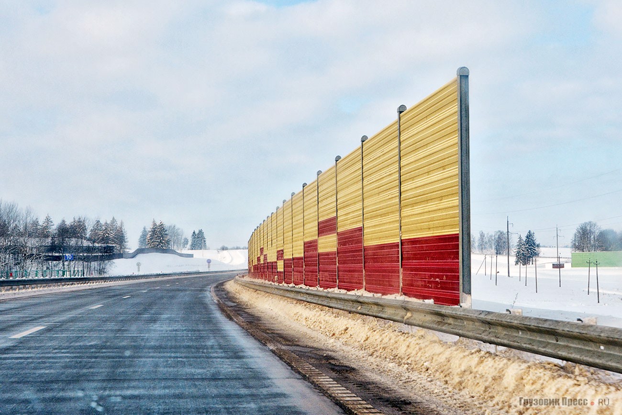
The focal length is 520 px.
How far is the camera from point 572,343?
474cm

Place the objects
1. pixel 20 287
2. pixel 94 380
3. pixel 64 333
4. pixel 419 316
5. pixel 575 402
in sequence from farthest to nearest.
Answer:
pixel 20 287 > pixel 64 333 > pixel 419 316 > pixel 94 380 > pixel 575 402

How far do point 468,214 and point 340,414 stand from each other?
168 inches

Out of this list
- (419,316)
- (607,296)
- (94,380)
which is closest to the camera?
(94,380)

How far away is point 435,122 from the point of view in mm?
8906

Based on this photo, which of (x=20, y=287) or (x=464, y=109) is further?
(x=20, y=287)

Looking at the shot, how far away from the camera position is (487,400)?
5285mm

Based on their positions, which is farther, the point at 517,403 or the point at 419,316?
the point at 419,316

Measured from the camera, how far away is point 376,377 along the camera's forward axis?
6.67 metres

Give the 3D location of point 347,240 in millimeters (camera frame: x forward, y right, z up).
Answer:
(14664, 1015, -928)

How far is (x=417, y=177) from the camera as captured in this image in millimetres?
9656

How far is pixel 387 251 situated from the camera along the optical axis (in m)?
11.2

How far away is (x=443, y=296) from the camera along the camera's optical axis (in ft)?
27.8

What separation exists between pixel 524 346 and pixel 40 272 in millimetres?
76581

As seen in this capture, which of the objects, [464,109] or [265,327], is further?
[265,327]

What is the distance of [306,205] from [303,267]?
2577 millimetres

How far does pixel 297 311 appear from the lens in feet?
49.3

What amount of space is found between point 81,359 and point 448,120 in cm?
665

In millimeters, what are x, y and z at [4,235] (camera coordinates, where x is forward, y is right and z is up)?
(77875, -45814, -4214)

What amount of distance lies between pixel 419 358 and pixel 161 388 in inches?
138

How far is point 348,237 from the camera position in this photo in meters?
14.6

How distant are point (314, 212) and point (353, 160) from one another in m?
5.11

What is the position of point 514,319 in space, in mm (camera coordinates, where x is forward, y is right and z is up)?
(5578, 2177, -1192)
